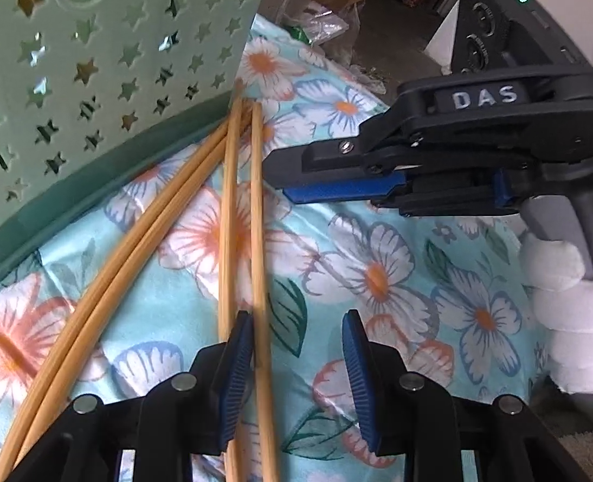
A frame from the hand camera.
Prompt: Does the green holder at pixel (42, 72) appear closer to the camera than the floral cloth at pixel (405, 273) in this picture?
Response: Yes.

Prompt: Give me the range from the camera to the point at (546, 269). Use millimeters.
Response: 115

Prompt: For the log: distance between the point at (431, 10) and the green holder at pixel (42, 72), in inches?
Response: 207.7

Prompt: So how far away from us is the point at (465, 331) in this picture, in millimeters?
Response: 163

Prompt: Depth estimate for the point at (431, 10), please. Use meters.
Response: 3.672

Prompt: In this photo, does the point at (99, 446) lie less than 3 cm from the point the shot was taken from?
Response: No.

